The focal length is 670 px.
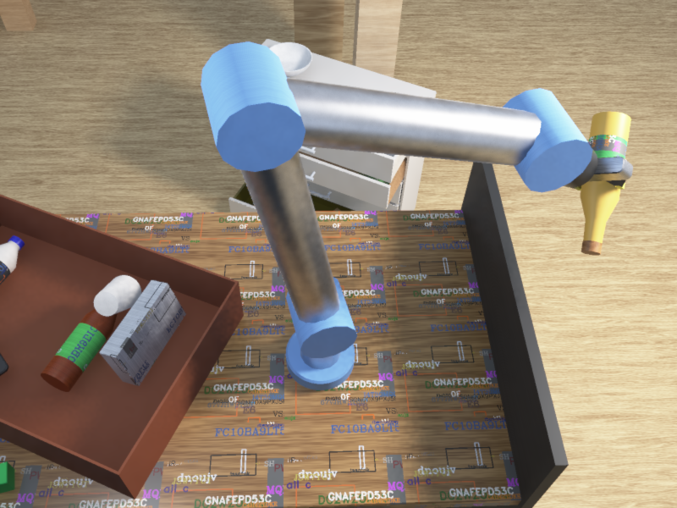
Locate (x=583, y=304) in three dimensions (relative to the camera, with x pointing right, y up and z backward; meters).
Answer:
(0.863, -0.177, -2.358)

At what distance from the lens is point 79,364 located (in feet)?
4.046

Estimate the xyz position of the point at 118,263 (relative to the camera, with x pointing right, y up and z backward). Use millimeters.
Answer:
(-459, -20, -1398)

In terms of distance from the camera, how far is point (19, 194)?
8.496ft

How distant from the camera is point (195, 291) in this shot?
4.458 ft

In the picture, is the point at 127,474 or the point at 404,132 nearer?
the point at 404,132

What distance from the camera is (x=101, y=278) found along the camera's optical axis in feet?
4.603

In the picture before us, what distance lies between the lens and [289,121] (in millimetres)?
735

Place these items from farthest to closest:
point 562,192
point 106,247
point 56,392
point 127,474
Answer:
point 562,192 → point 106,247 → point 56,392 → point 127,474

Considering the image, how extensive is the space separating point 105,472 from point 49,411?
232mm

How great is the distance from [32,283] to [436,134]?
3.149ft

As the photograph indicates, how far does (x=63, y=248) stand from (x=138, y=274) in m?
0.189

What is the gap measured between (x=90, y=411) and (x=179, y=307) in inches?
9.83

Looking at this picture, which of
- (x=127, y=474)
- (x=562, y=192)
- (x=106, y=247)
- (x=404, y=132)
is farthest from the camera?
(x=562, y=192)

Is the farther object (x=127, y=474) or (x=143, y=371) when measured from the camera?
(x=143, y=371)

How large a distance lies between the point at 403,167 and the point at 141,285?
1048mm

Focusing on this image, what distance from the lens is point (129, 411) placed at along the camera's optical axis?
122.7cm

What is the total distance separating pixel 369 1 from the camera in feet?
7.301

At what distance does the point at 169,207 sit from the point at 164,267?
1293 millimetres

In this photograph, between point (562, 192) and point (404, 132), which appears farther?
point (562, 192)

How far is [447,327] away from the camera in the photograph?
136.1 centimetres

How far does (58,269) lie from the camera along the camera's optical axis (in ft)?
4.640

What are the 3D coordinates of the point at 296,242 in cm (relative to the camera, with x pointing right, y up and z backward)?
(-5.8, 1.6, -93.3)
